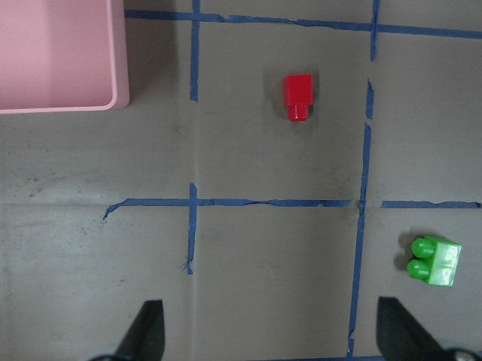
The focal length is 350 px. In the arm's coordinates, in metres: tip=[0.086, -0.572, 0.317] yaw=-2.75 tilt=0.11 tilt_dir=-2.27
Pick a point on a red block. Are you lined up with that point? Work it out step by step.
Red block: at (297, 86)
Where the gripper would land: (229, 209)
Offset right in the image ≈ 0.085 m
Offset up in the image ≈ 0.157 m
Image right, in the arm's axes = (cos(yaw), sin(yaw)) = (cos(-2.75), sin(-2.75)) = (-0.924, -0.382)
Image up, in the arm's axes = (-sin(yaw), cos(yaw)) = (0.382, -0.924)
Move = offset right * image right + offset up * image up = 0.085 * (-0.924, -0.382) + 0.157 * (0.382, -0.924) = (-0.019, -0.178) m
New position = tip + move = (0.086, -0.572) + (-0.019, -0.178) = (0.067, -0.750) m
Distance to move = sqrt((-0.019)^2 + (-0.178)^2) = 0.179 m
Lined up (within 0.02 m)? 0.179 >= 0.02, so no
